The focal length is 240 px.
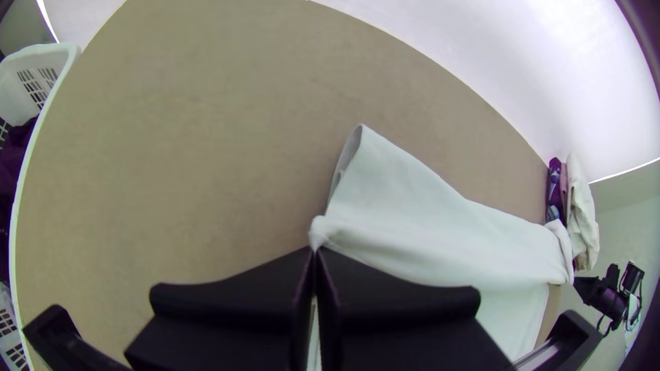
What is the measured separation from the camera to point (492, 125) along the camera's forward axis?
1.012 feet

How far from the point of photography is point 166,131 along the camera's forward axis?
160mm

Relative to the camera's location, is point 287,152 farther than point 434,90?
No

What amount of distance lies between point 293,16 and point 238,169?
192 mm

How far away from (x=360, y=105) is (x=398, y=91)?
0.062 meters

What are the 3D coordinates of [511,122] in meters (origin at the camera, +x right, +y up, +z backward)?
(0.408, 0.139, -0.347)

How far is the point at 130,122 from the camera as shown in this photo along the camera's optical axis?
0.150m

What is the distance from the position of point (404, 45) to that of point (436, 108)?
0.103m

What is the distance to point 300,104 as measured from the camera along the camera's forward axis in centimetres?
19.9

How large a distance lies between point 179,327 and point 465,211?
0.274m

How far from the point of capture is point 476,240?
0.760 ft

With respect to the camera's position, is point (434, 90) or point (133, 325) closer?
point (133, 325)

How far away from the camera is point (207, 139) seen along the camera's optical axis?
17.0 centimetres

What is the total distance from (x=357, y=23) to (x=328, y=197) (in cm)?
23.6

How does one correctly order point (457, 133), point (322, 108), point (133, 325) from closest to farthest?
point (133, 325) → point (322, 108) → point (457, 133)

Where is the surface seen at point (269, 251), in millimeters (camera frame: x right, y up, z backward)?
(-32, -45, -169)

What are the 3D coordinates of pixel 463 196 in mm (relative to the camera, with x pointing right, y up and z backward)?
(182, -7, -246)

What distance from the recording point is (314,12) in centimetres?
23.0

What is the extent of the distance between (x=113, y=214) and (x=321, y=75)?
0.223 metres

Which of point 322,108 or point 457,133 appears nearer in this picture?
point 322,108

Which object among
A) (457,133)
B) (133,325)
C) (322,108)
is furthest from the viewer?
(457,133)

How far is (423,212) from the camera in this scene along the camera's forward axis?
20.8 centimetres

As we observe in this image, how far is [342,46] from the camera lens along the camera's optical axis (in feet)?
0.754
